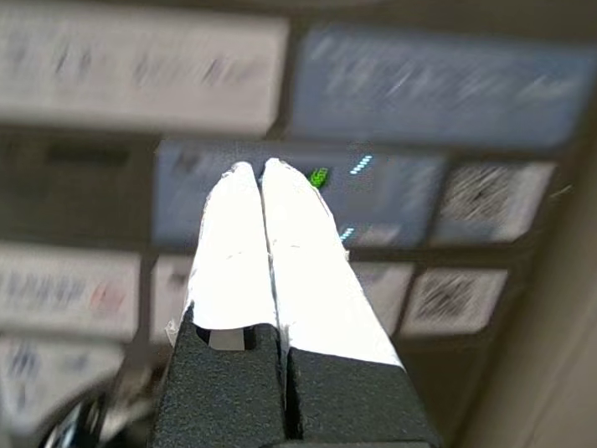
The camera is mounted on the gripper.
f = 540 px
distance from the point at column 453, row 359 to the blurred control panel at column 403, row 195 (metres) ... 0.26
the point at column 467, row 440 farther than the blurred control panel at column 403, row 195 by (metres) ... 0.27
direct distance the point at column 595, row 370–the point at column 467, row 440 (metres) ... 0.20
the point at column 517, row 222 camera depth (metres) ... 0.62
